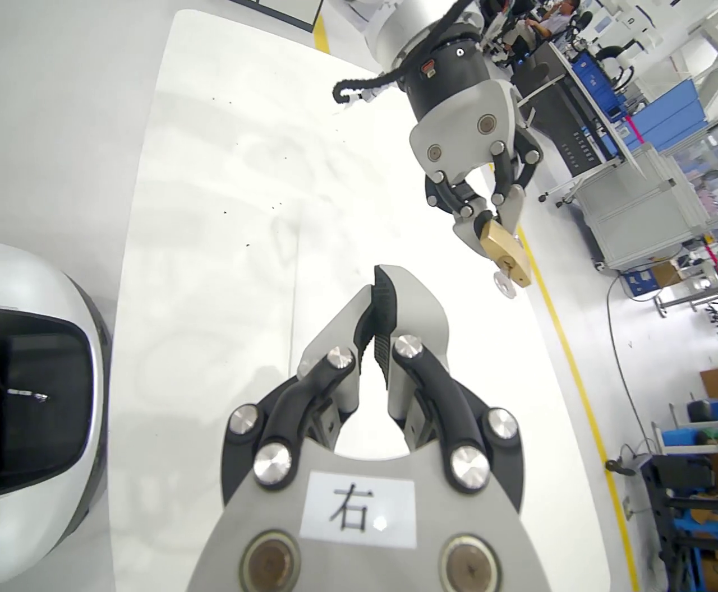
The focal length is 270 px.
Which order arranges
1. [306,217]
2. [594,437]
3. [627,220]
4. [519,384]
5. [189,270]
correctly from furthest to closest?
[627,220] → [594,437] → [519,384] → [306,217] → [189,270]

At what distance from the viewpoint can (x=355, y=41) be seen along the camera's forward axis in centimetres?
203.7

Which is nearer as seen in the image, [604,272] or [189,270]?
[189,270]

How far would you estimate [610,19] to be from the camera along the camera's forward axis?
104.82 inches

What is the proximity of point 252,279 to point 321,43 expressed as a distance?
2319 mm

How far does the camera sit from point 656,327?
2701 millimetres

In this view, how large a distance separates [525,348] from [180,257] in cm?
49.1

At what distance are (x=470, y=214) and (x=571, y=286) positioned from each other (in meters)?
2.505

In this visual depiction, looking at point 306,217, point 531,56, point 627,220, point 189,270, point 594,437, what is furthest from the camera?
point 531,56

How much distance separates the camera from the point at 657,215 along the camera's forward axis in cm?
217.8

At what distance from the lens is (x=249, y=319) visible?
26.8cm

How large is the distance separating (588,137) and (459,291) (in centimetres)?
298.4

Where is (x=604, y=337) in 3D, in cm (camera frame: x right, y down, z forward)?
(195.9, 41.6, 208.4)

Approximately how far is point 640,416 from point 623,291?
1270mm

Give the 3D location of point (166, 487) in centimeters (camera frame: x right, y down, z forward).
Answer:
(-15.5, 15.9, 19.5)

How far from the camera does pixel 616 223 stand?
244.8 centimetres

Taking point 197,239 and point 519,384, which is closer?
point 197,239

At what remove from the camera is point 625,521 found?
1.432 metres

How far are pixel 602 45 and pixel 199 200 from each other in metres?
4.725

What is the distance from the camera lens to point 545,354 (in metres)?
0.442

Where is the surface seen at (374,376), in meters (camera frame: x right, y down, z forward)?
(0.014, 0.102, 0.300)

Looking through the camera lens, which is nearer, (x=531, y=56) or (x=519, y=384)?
(x=519, y=384)

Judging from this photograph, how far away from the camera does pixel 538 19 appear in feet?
9.977
